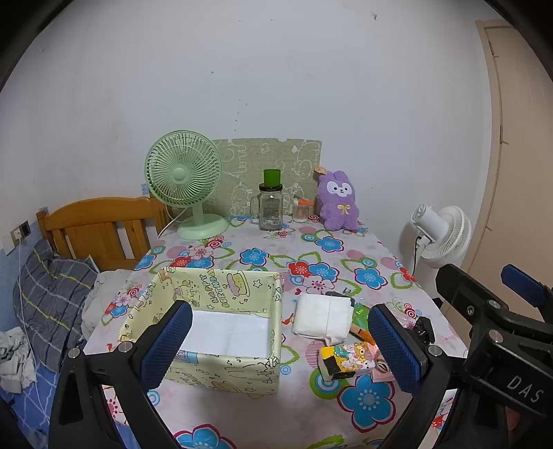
Looking at the yellow fabric storage box located at (214,325) and the purple plush rabbit located at (338,202), the one further back is the purple plush rabbit.
The spot at (256,213) sits 796mm from the camera.
From the camera's viewpoint, the closer of the spot at (426,303) and the spot at (317,205) is the spot at (426,303).
Depth comparison of the spot at (418,378) and the spot at (426,330): the farther is the spot at (426,330).
The range from the camera to the spot at (373,301) is 366mm.
